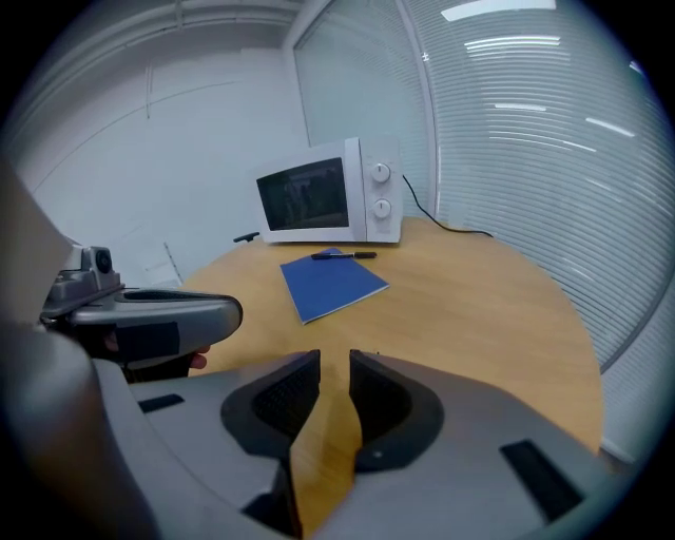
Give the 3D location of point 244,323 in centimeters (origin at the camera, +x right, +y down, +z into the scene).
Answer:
(-14.3, 7.9, 22.1)

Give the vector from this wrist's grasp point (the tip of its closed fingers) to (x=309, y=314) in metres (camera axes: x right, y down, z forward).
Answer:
(-0.031, 0.007, 0.114)

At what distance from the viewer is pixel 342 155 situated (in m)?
0.299

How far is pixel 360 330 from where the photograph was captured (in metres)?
0.189

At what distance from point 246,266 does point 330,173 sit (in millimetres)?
326

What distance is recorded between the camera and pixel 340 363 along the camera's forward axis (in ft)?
0.510

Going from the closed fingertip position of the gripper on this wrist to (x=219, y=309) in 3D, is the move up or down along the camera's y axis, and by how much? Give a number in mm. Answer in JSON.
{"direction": "up", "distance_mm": 30}

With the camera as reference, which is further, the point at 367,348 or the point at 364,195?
the point at 364,195

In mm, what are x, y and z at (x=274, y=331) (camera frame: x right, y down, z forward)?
(-84, 81, 202)

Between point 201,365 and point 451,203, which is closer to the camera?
point 201,365

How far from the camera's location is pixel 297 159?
33.3 centimetres

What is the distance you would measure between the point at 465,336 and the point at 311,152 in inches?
17.39

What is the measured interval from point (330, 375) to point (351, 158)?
1.213 feet

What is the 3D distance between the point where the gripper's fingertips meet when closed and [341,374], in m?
0.064

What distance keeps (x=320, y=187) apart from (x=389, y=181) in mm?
163

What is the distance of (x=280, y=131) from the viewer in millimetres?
1156

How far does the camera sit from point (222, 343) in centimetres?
18.9

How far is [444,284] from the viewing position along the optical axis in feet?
0.776

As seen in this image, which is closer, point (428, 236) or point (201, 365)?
point (201, 365)

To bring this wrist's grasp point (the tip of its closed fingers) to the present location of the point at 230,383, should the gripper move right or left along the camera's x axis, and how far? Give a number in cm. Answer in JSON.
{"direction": "left", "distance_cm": 4.1}

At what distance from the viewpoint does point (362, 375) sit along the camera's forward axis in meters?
0.084

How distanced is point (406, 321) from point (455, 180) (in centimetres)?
67.1

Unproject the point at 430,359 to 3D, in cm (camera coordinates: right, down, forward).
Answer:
(9.9, 9.1, 14.0)

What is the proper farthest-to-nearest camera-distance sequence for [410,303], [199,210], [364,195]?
[199,210]
[364,195]
[410,303]

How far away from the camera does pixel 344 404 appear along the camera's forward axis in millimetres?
119

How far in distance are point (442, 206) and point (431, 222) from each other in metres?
0.147

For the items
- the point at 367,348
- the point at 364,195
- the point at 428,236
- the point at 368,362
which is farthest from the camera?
the point at 428,236
